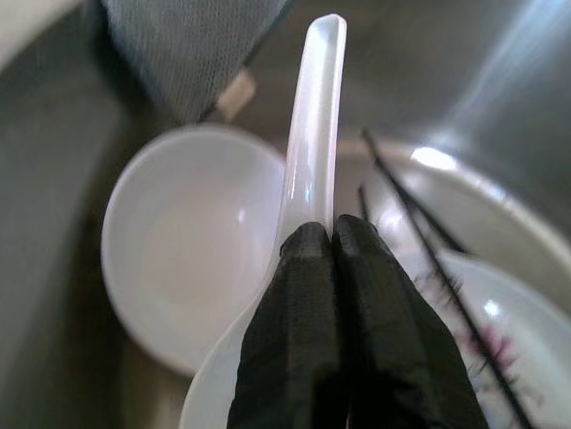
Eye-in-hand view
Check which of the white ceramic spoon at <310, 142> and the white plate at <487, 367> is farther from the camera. The white plate
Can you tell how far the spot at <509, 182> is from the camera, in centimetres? 29.9 centimetres
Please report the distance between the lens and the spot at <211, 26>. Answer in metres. 0.197 metres
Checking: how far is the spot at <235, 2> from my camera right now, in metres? 0.195 metres
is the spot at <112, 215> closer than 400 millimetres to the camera Yes
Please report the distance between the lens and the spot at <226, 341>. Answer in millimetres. 106 millimetres
